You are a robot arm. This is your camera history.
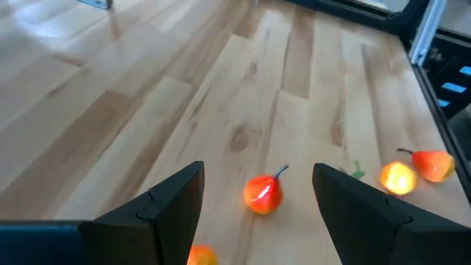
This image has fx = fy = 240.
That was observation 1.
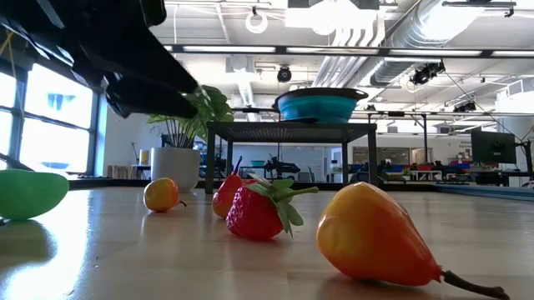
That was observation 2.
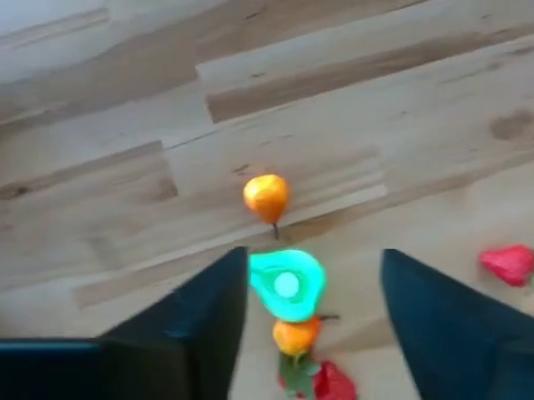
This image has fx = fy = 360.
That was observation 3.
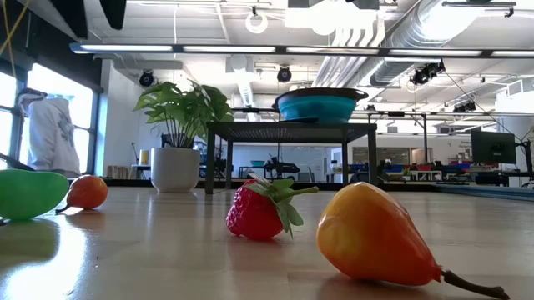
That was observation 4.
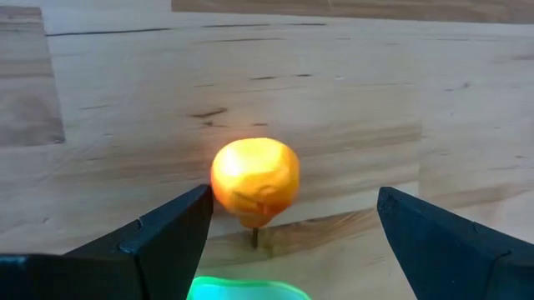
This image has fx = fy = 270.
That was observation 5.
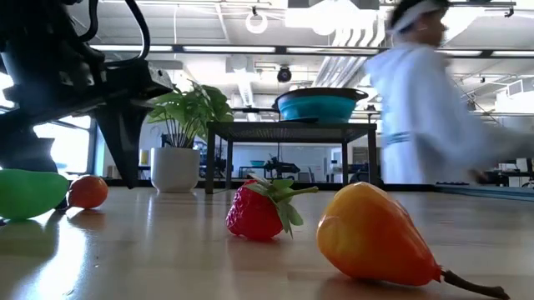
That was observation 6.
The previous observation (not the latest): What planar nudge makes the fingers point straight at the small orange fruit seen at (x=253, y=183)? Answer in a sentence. Adjust 15mm to the left and 17mm up.
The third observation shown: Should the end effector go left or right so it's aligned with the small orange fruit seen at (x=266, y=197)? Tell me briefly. Left, judging by the image.
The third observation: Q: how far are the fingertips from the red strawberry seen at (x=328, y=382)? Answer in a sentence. I'd put it at 196mm.
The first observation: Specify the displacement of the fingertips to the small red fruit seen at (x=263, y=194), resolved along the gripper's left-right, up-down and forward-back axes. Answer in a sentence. Shift 10mm to the right, 52mm down and 62mm forward.
